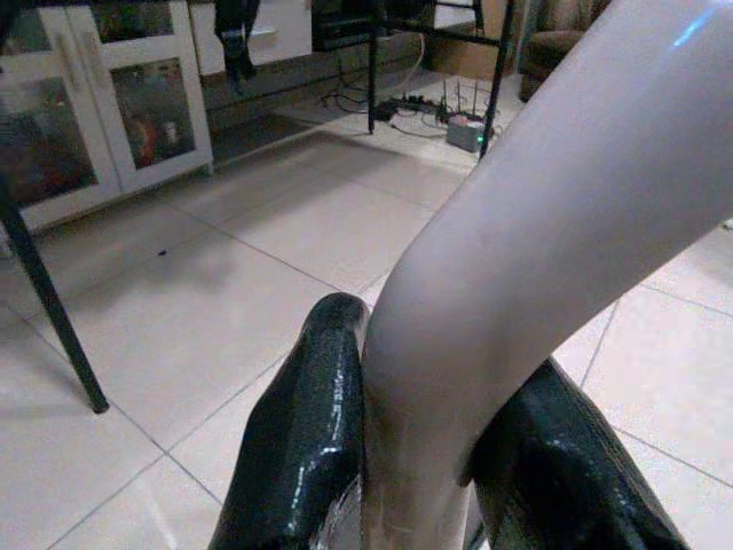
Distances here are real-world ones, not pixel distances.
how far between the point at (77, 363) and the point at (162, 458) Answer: 20.8 cm.
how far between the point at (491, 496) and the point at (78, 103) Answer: 136.7 cm.
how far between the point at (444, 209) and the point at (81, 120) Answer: 136.1 cm.
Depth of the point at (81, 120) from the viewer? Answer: 115.5 cm.
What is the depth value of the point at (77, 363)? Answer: 75.1 cm.
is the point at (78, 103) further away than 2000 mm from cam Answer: No.
